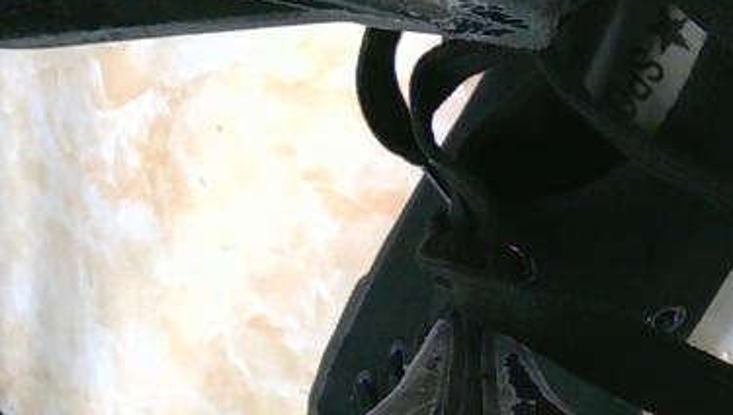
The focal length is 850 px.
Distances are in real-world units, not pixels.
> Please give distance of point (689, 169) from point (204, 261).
0.248 meters
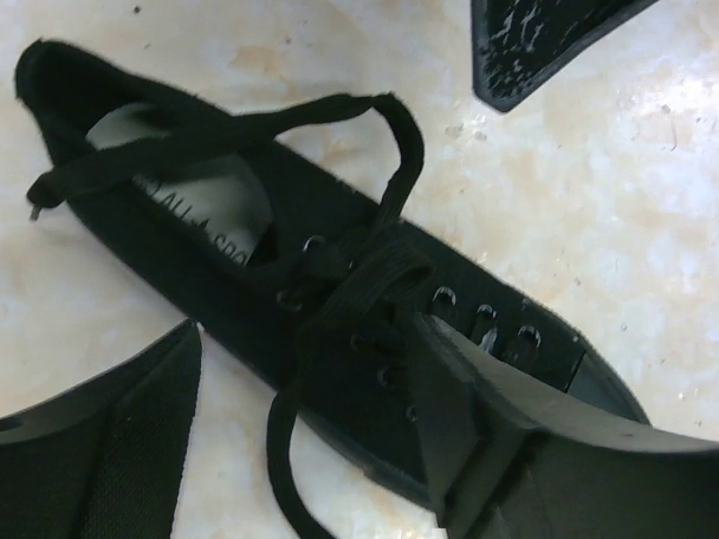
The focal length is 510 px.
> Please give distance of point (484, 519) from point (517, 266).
0.149 meters
